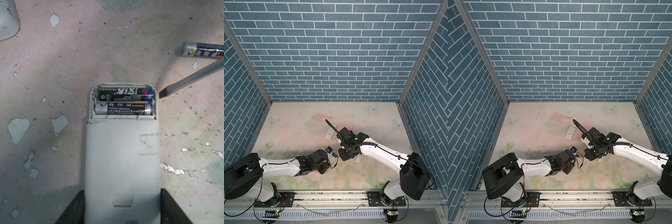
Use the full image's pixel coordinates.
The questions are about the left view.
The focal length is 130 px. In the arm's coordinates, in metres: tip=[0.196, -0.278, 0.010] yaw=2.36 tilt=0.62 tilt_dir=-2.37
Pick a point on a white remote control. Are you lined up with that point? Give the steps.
White remote control: pixel (121, 155)
Going straight down, the gripper lands at: (120, 195)
Gap right in the image ~ 0.000 m
Gap up in the image ~ 0.028 m
Image right, in the arm's axes = (cos(yaw), sin(yaw)) = (cos(2.36), sin(2.36)) = (-0.710, 0.704)
Image up, in the arm's axes = (-sin(yaw), cos(yaw)) = (-0.704, -0.710)
Move = gap right * image right + gap up * image up = 0.000 * (-0.710, 0.704) + 0.028 * (-0.704, -0.710) = (-0.020, -0.020) m
Goal = tip + move = (0.196, -0.278) + (-0.020, -0.020) = (0.176, -0.298) m
Length of the move = sqrt((-0.020)**2 + (-0.020)**2) = 0.028 m
Lined up (within 0.02 m)? 0.028 >= 0.02, so no
